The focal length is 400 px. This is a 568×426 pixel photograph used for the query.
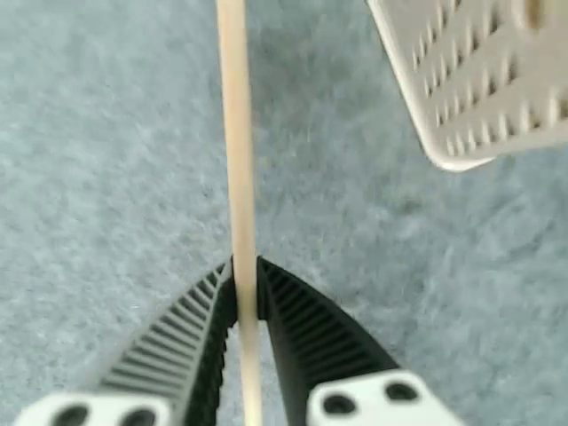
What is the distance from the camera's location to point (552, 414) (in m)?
0.23

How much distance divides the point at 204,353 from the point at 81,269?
8.40 inches

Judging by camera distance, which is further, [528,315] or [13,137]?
[13,137]

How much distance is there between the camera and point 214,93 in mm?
253

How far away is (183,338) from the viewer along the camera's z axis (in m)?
0.09

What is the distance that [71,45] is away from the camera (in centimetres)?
26.7

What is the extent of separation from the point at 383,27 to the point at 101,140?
0.625ft

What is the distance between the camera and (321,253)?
0.24 m

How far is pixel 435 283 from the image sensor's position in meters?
0.23

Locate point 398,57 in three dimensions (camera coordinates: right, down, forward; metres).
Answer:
(0.065, -0.089, 0.231)

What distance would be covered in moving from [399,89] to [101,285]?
22.5cm

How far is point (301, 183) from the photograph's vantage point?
245 mm

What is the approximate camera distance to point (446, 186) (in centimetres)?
23.2

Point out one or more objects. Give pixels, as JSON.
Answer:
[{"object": "basket", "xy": [478, 89]}]

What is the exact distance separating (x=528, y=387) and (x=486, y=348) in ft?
0.10

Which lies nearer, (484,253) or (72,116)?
(484,253)

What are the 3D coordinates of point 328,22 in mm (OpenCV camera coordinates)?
(27, -114, 241)

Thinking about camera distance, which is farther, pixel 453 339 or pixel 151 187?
pixel 151 187
